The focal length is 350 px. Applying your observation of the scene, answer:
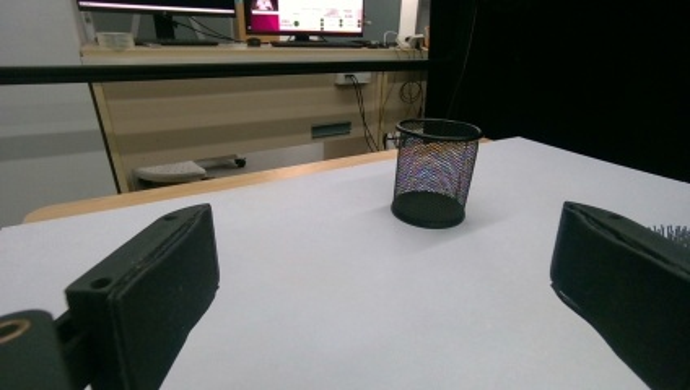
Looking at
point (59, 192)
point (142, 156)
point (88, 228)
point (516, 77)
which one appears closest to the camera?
point (88, 228)

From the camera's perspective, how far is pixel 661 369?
2.52 inches

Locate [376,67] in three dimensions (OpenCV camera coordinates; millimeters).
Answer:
(117, -482, 1330)

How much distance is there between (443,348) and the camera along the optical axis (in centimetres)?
22.8

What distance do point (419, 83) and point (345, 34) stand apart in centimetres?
46.5

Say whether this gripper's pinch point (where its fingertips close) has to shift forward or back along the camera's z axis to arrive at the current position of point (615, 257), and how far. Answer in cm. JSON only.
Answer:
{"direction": "back", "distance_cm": 4.1}

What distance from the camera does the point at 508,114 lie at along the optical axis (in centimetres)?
155.5

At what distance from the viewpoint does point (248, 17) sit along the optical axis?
1636mm

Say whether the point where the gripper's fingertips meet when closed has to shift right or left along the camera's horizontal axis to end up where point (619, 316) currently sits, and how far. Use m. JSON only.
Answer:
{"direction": "right", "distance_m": 0.047}

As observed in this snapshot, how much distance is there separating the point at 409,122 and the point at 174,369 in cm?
31.3

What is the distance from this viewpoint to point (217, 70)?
106.1 cm

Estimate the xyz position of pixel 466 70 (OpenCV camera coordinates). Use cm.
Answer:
(50.6, -52.3, 147.9)

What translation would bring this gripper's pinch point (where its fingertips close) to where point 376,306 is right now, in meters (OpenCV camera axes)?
(0.013, 0.075, 0.149)

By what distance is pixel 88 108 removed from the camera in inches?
45.52

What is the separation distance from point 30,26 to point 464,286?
53.75 inches

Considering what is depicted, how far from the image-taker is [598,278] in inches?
3.02

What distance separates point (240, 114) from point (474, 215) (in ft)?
4.128

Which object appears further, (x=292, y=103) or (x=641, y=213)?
(x=292, y=103)

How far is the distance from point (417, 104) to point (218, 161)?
1288 millimetres

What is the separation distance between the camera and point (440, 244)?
343 millimetres

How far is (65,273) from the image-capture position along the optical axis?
28.8 centimetres

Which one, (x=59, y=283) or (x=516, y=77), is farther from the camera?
(x=516, y=77)

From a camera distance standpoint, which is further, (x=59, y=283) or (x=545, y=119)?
(x=545, y=119)

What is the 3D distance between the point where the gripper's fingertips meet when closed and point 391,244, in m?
0.234

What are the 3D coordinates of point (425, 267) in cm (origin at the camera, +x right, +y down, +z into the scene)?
(7.0, 6.3, 30.9)

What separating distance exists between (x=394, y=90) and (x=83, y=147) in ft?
4.378

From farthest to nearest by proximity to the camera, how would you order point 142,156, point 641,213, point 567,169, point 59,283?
1. point 142,156
2. point 567,169
3. point 641,213
4. point 59,283
